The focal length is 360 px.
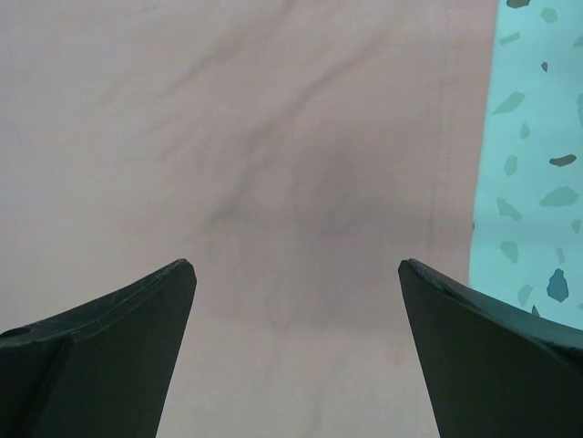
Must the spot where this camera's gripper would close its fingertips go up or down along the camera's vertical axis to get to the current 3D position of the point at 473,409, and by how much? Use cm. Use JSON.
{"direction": "down", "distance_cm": 2.8}

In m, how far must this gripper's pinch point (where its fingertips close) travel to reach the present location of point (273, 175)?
0.09

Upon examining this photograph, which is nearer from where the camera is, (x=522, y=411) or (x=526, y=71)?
(x=522, y=411)

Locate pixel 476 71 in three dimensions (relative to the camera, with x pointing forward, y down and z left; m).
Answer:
(0.200, -0.086, -0.101)

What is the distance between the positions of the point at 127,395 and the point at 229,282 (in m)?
0.15

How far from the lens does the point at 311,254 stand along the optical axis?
233 mm

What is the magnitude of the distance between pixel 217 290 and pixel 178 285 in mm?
117

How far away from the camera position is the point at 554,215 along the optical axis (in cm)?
21.3

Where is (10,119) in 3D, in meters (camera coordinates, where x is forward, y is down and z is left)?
(0.233, -0.069, 0.190)

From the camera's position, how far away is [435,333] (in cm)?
11.2

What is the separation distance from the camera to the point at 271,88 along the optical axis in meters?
0.21

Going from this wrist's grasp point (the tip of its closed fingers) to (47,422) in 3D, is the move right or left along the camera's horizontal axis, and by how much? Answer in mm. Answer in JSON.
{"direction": "left", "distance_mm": 46}

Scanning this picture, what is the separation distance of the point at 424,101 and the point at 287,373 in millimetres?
200

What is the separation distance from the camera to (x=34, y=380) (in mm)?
61

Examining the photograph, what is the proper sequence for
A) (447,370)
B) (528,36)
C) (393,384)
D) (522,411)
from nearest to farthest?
1. (522,411)
2. (447,370)
3. (528,36)
4. (393,384)

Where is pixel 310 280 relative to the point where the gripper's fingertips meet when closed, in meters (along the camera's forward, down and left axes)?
(0.088, 0.019, -0.009)

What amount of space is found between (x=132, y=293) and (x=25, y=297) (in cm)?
22.2

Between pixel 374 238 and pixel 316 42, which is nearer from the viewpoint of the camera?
pixel 316 42

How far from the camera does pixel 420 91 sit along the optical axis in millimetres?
206

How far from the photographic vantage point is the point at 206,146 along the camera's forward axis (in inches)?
8.85

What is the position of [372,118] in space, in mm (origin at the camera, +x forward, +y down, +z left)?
(212, -63, -43)

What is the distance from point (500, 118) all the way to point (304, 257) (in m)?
0.14

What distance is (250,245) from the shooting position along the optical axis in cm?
23.6

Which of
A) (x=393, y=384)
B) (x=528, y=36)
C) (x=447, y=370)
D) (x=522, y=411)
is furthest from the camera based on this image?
(x=393, y=384)

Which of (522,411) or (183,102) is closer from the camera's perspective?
(522,411)

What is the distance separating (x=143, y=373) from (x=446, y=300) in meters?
0.09

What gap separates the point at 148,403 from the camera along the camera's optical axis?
0.10 metres
